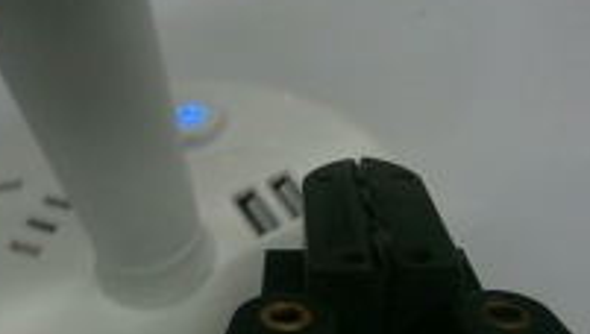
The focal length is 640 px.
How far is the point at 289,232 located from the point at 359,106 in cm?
7.8

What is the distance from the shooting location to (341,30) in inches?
9.02

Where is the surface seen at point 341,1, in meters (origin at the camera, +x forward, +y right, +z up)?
(0.241, 0.018, 0.062)

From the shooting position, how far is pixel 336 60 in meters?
0.218

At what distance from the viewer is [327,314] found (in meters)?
0.071

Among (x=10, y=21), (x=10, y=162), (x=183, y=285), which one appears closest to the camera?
(x=10, y=21)

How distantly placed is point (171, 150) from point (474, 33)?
153mm

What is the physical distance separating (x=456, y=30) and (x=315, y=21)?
1.97 inches

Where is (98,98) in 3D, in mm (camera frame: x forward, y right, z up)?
(87, -27, 9)

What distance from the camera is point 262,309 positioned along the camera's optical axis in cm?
7.2

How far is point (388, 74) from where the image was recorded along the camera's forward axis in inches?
8.35

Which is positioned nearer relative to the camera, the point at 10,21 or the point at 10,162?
the point at 10,21

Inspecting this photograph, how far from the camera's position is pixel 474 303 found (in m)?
0.074

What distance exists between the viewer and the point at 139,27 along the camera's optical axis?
0.281 feet

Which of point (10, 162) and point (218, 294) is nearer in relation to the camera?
point (218, 294)

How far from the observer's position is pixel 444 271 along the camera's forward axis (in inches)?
3.01

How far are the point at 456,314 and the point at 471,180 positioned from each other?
0.372 feet

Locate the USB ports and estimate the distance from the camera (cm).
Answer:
[268, 206], 13.9 cm

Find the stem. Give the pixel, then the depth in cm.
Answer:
[71,62], 8.2 cm
